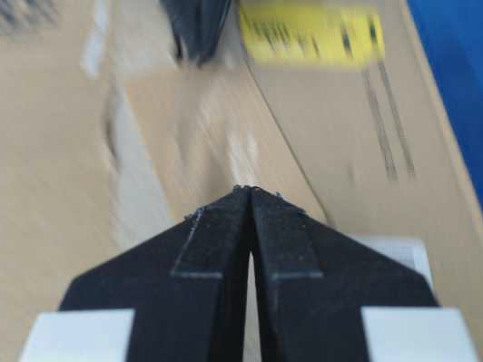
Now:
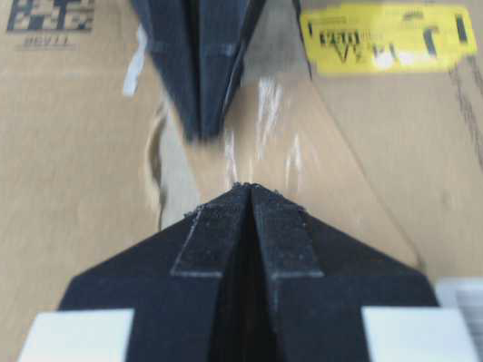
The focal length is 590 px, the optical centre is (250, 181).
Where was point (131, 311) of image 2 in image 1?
on the gripper
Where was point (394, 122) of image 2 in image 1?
[312, 105]
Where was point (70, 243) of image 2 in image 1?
[40, 197]
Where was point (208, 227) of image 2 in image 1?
on the gripper
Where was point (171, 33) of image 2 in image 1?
moved
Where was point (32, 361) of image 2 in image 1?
on the gripper
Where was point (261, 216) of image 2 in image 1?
on the gripper
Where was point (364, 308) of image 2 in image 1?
on the gripper
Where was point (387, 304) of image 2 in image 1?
on the gripper
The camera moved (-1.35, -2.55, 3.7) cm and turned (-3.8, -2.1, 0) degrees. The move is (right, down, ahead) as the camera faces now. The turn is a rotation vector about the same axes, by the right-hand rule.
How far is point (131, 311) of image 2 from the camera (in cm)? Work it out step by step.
Same point in image 1: it moves with the camera, so can't triangulate
Depth by eye ≈ 8.6 cm
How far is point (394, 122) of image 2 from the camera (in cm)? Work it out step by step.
Same point in image 1: (312, 105)
Lens distortion: small
Corrected for the turn = (312, 105) rotated by (3.8, 2.1, 0) degrees = (335, 64)
Parallax in x = 335 - 394 = -59 px
Pixels from centre = 335 - 250 = 85 px
Depth = (focal length × move right - pixels from centre × move ahead) / parallax = (590 × (-1.35) - 85 × 3.7) / (-59) = (-796.5 - 314.5) / (-59) = -1111 / (-59) = 18.8 cm
